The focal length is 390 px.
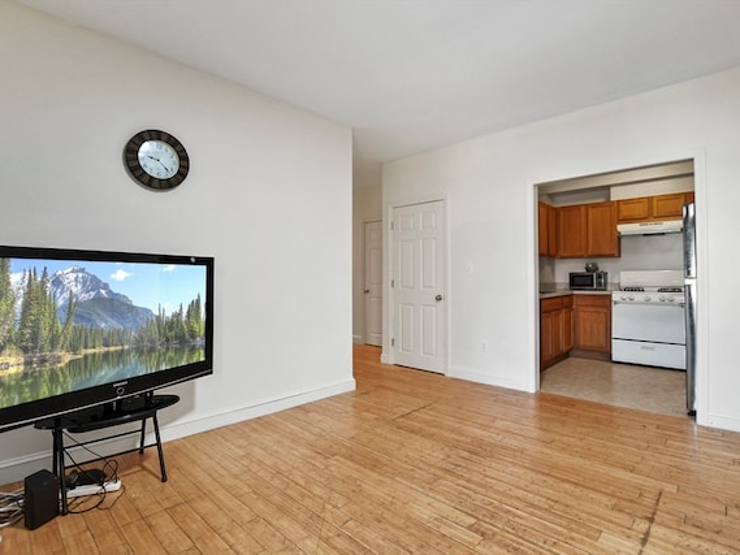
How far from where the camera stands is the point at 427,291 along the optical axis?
4.79m

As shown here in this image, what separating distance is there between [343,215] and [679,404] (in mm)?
3576

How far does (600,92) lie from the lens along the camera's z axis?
10.6 feet

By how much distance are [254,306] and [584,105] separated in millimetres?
3428

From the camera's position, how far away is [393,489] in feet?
6.90

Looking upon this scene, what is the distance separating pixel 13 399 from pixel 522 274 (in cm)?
388

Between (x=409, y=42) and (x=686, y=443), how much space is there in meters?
3.32

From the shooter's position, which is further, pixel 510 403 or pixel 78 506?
pixel 510 403

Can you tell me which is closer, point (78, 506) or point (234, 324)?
point (78, 506)

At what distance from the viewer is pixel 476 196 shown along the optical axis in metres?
4.31

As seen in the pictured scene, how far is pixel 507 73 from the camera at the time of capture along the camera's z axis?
2.92 m

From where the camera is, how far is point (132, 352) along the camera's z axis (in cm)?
223

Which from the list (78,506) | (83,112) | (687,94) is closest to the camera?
(78,506)

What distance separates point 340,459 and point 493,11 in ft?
9.42

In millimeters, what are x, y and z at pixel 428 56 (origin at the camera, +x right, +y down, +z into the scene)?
(413, -1555, 2711)

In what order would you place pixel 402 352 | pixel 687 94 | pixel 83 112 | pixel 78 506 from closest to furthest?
pixel 78 506, pixel 83 112, pixel 687 94, pixel 402 352

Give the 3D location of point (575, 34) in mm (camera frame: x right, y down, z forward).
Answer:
(1315, -1554, 2449)

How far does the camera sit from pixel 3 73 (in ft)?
7.15

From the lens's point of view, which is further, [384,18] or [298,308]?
[298,308]

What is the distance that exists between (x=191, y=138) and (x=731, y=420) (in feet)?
14.9

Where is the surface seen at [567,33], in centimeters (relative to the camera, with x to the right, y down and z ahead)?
(126, -155, 244)

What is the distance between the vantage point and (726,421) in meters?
2.86

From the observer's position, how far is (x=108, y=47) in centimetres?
253
